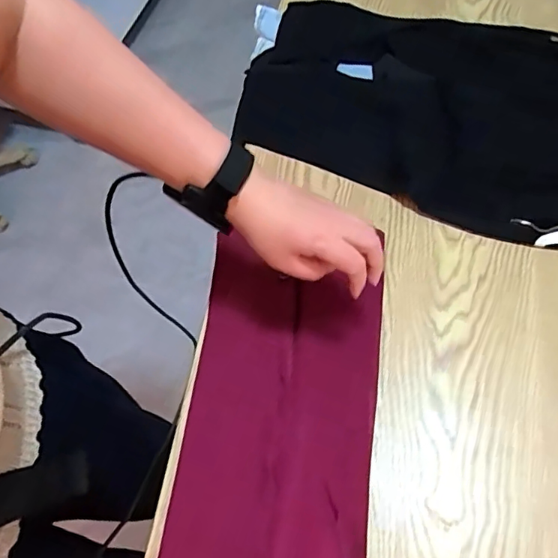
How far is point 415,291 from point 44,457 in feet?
1.234

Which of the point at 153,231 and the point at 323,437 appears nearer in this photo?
the point at 323,437

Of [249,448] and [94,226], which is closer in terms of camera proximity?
[249,448]

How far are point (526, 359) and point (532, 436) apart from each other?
0.246 ft

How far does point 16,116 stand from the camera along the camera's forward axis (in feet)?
5.661

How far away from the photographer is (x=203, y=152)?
0.404m

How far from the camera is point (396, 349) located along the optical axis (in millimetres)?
511

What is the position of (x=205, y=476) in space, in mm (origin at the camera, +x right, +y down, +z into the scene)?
(-68, 191, 485)

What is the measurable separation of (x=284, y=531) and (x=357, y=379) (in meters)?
0.158

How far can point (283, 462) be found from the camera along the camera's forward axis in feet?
1.583

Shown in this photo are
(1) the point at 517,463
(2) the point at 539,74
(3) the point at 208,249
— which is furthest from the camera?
(3) the point at 208,249

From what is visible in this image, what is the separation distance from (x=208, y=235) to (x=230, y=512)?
108.1 cm

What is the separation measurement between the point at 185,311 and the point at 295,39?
36.99 inches

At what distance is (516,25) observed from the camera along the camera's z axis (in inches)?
29.51

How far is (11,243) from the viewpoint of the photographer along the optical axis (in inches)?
62.29

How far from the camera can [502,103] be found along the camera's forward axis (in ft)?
2.189

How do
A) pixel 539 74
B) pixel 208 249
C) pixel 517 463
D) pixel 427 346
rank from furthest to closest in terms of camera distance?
1. pixel 208 249
2. pixel 539 74
3. pixel 427 346
4. pixel 517 463

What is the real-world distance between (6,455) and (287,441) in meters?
0.236

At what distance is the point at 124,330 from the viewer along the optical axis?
62.55 inches

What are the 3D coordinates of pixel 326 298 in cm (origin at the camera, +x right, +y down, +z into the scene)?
(5.4, 2.3, 54.3)

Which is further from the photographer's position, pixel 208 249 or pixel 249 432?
pixel 208 249

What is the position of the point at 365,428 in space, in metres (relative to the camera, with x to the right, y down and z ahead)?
(0.088, 0.150, 0.485)

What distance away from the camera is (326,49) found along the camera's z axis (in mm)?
725
